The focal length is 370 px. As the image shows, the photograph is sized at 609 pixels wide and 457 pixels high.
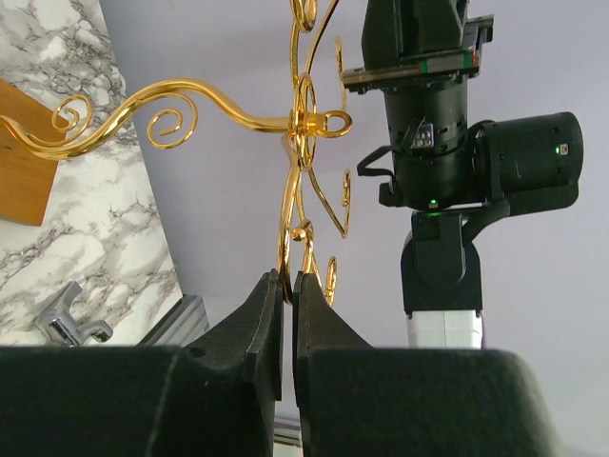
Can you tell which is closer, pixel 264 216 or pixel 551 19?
pixel 551 19

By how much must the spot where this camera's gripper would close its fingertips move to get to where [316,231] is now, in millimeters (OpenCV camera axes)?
(20, -21, 415)

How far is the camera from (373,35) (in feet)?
0.690

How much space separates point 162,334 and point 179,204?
0.216 metres

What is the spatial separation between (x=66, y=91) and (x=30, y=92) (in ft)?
0.142

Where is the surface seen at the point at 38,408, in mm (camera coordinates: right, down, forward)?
(-22, 14, 30)

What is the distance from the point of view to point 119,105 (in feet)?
1.646

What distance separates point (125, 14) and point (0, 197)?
300 millimetres

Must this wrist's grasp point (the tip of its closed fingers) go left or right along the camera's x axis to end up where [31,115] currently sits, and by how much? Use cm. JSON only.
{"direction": "left", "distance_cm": 27.1}

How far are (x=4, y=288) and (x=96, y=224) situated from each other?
5.10 inches

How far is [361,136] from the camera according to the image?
484 millimetres

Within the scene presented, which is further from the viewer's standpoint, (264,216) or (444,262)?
(264,216)

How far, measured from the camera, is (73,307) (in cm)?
44.6

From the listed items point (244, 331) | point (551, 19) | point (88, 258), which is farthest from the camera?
point (88, 258)

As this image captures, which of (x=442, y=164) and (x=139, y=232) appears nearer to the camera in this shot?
(x=442, y=164)

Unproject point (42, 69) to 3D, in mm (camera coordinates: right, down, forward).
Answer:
(-286, -177, 397)

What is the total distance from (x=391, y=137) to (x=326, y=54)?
234 millimetres

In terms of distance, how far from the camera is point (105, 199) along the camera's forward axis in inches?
19.12

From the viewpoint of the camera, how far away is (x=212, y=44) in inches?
19.12

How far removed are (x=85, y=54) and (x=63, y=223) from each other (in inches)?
8.12

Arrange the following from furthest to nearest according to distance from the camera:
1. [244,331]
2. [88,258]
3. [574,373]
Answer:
[574,373]
[88,258]
[244,331]

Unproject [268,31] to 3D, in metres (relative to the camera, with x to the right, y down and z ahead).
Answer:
(-0.049, -0.251, 0.462)

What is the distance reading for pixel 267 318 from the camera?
9.4 centimetres

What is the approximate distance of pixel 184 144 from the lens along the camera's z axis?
55.6cm

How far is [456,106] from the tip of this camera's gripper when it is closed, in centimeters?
17.8

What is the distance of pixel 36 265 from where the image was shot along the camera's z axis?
15.72 inches

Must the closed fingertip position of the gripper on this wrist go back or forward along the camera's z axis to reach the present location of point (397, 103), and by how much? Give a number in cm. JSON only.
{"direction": "forward", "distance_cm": 10.3}
